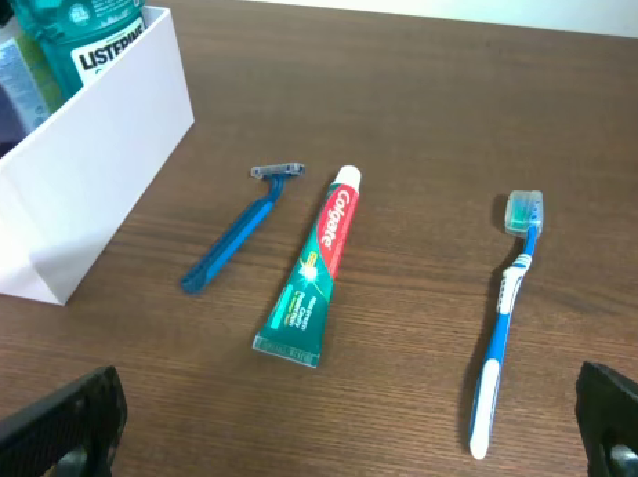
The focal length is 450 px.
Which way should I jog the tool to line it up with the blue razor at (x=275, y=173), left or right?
Left for the blue razor at (x=275, y=173).
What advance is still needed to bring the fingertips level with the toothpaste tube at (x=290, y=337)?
About 12.0cm.
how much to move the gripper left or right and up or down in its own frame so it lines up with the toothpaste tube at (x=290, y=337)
Shift 2.7cm to the left and 8.0cm down.
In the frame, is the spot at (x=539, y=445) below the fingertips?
Yes.
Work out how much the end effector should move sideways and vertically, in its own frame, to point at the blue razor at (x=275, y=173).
The gripper should go 5.0cm to the left and 3.1cm down.
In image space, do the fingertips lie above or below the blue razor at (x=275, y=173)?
The fingertips appear below the blue razor at (x=275, y=173) in the shot.
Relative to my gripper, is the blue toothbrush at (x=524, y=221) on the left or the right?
Hmm, right.
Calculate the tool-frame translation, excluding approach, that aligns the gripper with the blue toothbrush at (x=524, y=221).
Go 12.3cm to the right and 5.0cm down.
